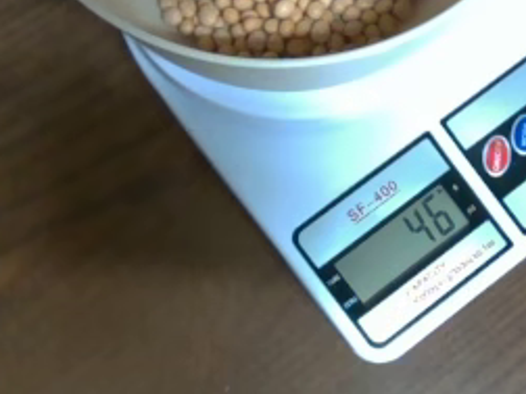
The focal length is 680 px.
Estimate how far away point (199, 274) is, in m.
0.271
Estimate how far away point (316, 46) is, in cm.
24.1
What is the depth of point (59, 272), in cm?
27.0
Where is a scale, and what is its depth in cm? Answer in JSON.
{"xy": [428, 165], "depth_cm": 26.0}
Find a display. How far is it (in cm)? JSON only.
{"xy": [428, 222], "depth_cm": 25.9}
